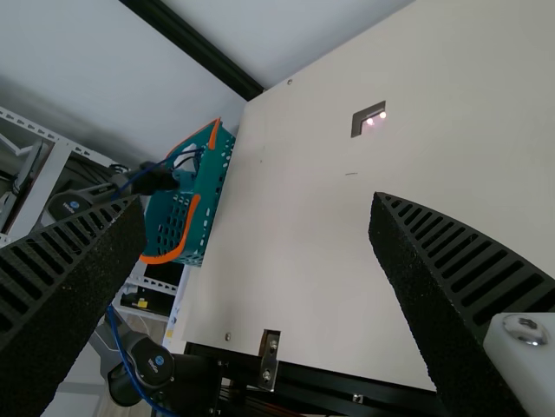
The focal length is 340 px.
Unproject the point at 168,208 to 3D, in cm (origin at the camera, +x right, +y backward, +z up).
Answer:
(-31.7, -98.5, 0.0)

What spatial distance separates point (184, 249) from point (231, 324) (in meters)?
0.223

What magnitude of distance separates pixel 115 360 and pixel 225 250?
28.6 centimetres

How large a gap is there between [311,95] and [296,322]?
45.0 cm

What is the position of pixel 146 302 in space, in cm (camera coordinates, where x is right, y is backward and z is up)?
(-57.7, -148.3, -41.4)

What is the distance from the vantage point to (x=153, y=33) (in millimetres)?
821

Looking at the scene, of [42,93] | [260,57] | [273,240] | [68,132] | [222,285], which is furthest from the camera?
[68,132]

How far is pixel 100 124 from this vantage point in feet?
4.058

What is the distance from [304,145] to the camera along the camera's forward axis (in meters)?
0.651

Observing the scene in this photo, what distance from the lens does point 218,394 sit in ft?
1.829

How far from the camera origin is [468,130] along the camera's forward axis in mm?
420

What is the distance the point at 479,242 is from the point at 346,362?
380mm

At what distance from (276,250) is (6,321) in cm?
52.9

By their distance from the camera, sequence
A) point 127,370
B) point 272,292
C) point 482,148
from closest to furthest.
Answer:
point 482,148 → point 127,370 → point 272,292

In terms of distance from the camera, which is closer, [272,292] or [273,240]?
[272,292]

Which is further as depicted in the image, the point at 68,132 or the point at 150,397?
the point at 68,132

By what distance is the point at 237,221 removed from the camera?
715 mm

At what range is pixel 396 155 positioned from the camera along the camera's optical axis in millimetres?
485

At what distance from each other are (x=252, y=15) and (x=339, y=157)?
1.306ft

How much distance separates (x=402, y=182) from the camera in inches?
18.11

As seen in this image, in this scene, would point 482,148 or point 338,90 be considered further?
point 338,90

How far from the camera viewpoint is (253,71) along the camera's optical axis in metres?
0.869

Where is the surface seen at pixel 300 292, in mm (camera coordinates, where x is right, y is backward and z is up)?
(34, -512, -126)
